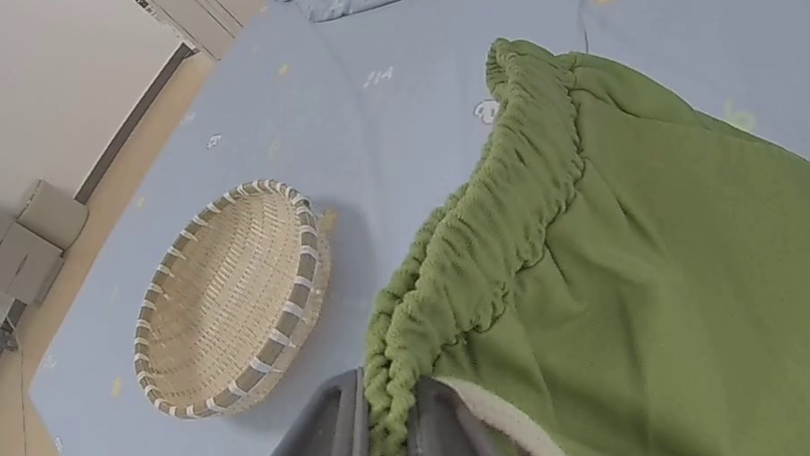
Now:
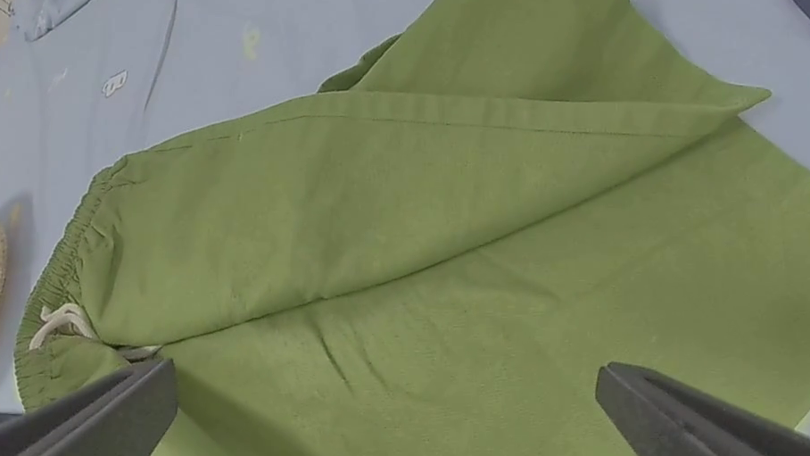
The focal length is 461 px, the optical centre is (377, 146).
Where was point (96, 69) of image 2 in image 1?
[454, 87]
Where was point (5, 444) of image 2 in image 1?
on the gripper
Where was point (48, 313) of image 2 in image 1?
[453, 400]
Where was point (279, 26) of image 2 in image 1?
[771, 122]
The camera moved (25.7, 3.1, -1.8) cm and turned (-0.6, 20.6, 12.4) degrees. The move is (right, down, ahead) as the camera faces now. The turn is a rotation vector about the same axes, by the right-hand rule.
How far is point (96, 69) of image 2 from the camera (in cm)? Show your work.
Match in image 1: (454, 87)
Lens distortion: too large to triangulate
Estimated depth: about 56.4 cm
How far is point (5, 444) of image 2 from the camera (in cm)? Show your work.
Match in image 1: it moves with the camera, so can't triangulate
Estimated depth: about 4.7 cm
